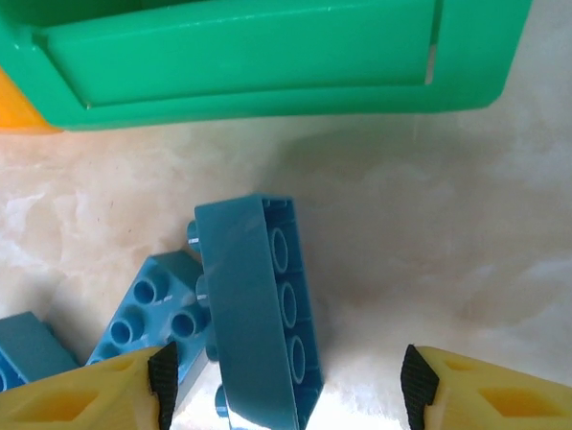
In this image, the depth of the worktop seen at x=440, y=238 is roughly 11 centimetres.
In this image, the spot at pixel x=105, y=333 is behind the blue brick seen at x=263, y=316 by roughly 3 centimetres.
Of the spot at pixel x=203, y=165 and the spot at pixel x=264, y=285, the one farther from the camera is the spot at pixel x=203, y=165.
